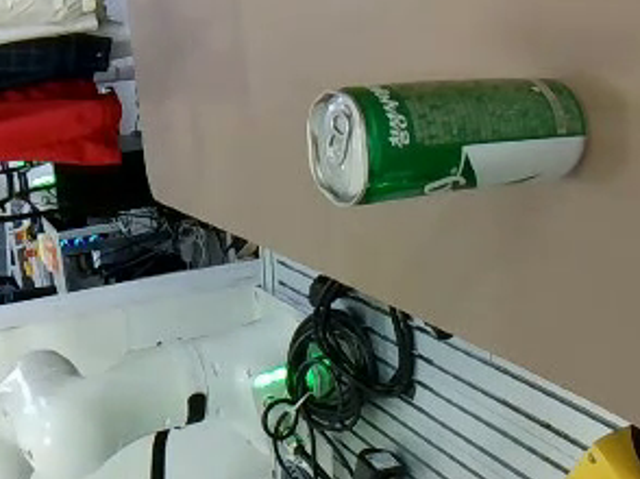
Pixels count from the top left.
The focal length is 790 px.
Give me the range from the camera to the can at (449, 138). Close to 13.6 inches.
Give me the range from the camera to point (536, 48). Close to 15.8 inches.
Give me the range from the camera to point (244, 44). Close to 28.9 inches.
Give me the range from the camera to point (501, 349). Close to 18.5 inches.
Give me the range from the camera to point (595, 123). Close to 14.7 inches.
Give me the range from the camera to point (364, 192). Close to 13.2 inches.
